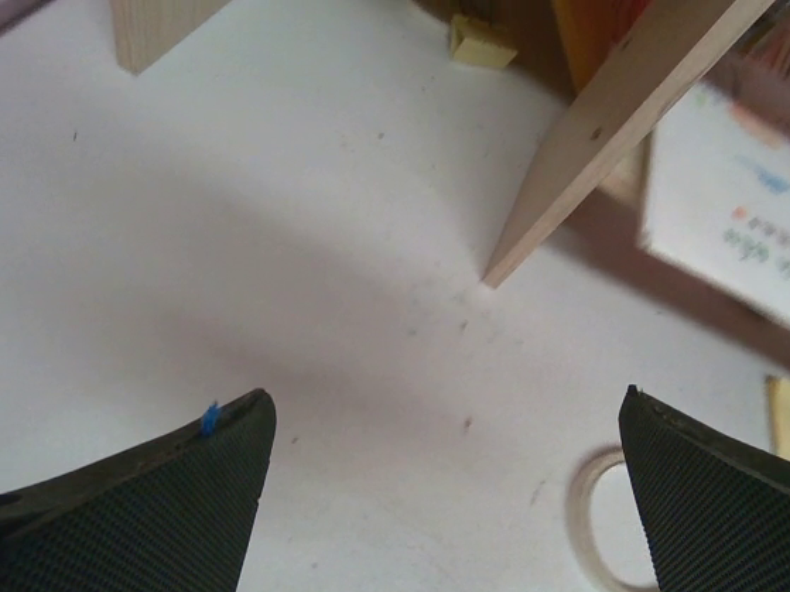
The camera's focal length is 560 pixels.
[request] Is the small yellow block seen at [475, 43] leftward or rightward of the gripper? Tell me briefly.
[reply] Hmm, right.
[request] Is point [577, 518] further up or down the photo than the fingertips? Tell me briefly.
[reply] Point [577, 518] is further down in the photo.
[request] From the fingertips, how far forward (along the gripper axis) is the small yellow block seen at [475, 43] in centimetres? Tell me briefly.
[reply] 37.8 centimeters forward.
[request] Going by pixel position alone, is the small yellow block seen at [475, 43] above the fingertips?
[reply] Yes.
